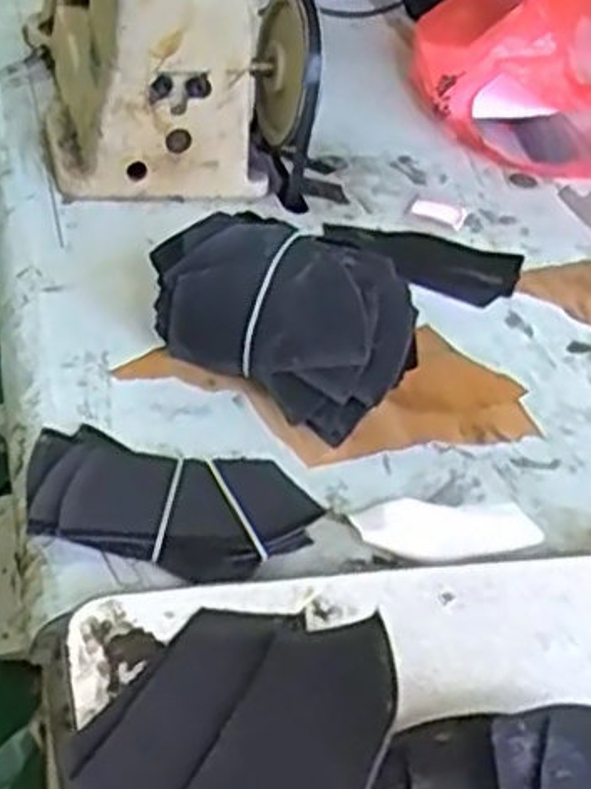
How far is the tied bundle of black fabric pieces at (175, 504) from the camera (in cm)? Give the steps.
Edges: (25, 483), (308, 537)
Physical span ~ 14.3 cm
Span in pixels = sqrt((308 - 25)**2 + (537 - 483)**2) = 288 px
Focal length ~ 1040 px
Distance from the camera = focal length * physical span / span in pixels = 1040 * 14.3 / 288 = 51.6 cm
